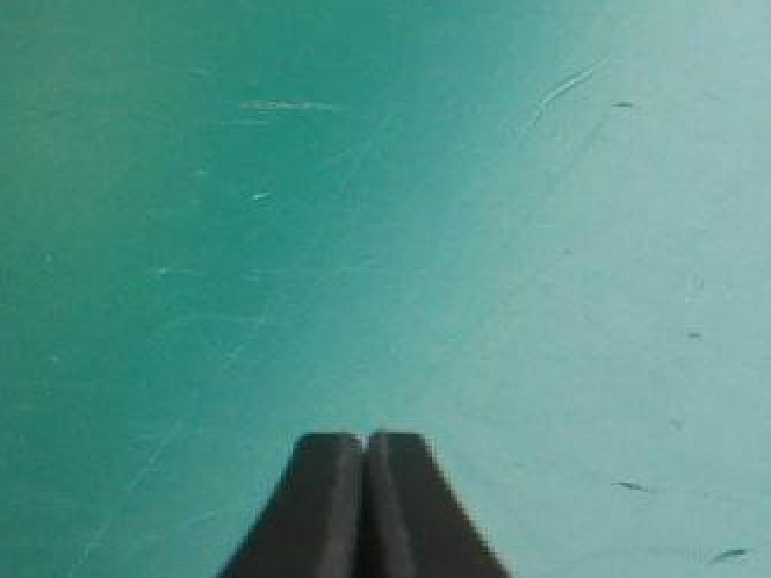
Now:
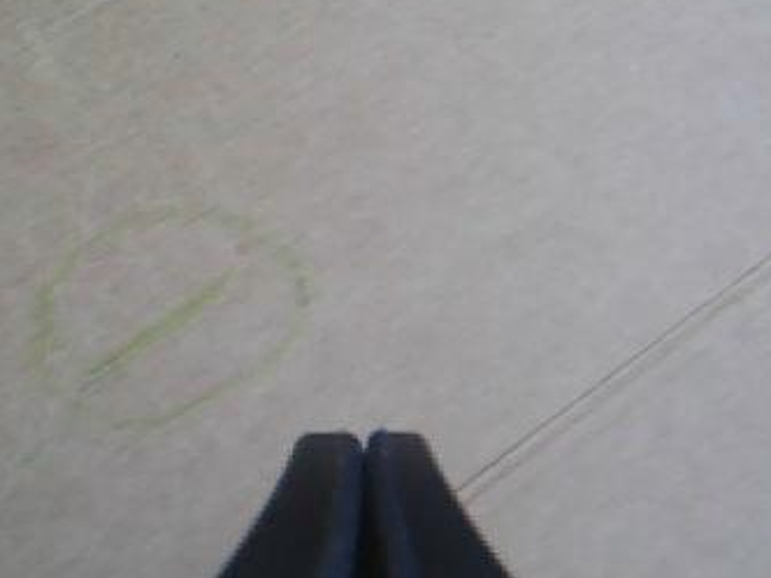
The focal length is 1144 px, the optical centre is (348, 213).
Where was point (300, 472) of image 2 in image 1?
on the gripper
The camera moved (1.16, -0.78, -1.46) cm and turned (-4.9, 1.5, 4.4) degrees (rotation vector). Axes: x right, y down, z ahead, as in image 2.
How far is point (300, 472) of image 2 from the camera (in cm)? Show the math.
Same point in image 1: it moves with the camera, so can't triangulate
Depth by eye ≈ 10.7 cm
